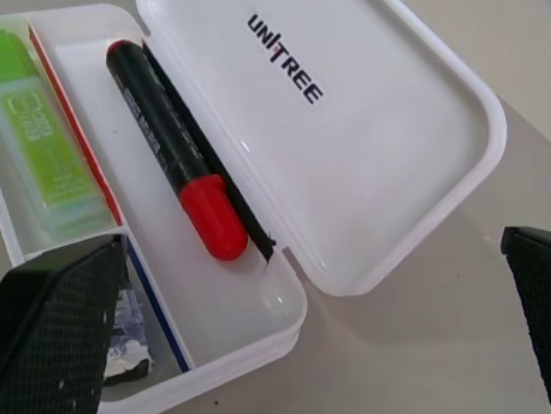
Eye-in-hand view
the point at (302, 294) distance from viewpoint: 196 millimetres
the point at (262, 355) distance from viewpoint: 187 millimetres
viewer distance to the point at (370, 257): 186 millimetres
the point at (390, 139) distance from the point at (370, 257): 39 millimetres
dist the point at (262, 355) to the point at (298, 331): 16 millimetres
